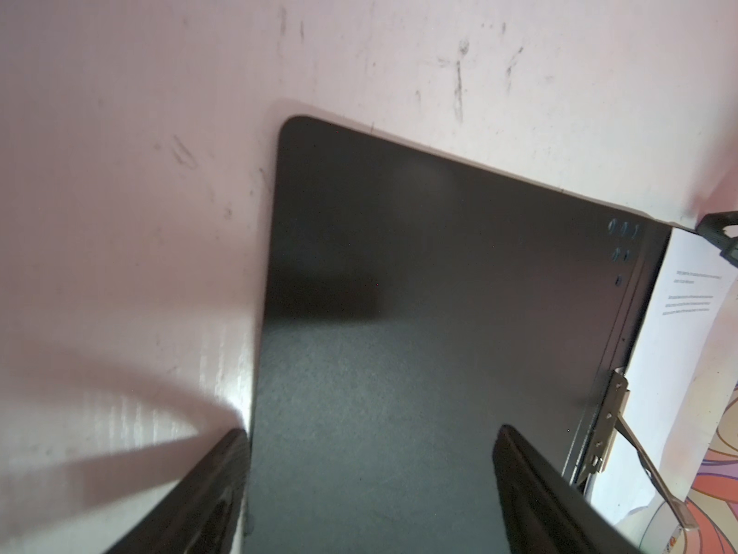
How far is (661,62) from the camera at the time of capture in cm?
16.3

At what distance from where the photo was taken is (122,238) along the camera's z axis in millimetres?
68

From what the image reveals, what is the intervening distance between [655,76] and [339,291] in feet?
0.664

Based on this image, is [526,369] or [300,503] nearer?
[300,503]

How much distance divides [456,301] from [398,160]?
59 millimetres

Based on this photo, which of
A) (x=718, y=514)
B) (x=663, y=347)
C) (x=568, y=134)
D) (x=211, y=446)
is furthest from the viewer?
(x=718, y=514)

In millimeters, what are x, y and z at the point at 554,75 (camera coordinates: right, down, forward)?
(75, -76, 125)

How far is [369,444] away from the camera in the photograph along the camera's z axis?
12.4 centimetres

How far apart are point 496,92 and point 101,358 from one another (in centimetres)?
14.1

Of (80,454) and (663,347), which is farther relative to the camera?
(663,347)

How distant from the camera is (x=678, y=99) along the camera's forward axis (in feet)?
0.599

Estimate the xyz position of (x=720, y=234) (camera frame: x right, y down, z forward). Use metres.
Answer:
(0.285, -0.032, 0.253)

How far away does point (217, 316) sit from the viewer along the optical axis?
83 millimetres

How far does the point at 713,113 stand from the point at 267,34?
0.301 meters

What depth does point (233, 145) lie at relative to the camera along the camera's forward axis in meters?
0.074

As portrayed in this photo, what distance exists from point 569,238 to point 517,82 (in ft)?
0.260

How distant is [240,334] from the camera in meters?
0.087

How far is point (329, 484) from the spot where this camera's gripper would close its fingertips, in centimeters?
3.6

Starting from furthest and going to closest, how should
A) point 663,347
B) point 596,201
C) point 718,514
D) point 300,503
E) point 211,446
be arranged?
point 718,514, point 663,347, point 596,201, point 300,503, point 211,446

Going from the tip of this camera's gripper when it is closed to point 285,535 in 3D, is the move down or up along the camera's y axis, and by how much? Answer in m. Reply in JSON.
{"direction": "down", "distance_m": 0.039}

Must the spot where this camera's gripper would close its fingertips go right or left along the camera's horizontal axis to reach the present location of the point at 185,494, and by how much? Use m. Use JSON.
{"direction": "left", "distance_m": 0.038}

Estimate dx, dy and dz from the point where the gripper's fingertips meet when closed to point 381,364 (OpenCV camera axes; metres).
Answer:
(0.007, -0.019, 0.021)

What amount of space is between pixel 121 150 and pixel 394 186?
2.73 inches

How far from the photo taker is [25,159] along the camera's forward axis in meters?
0.058

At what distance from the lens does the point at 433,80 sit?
0.097 m

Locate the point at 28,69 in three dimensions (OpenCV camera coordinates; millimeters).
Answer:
(-62, -35, 55)

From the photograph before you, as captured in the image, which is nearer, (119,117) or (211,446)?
(119,117)
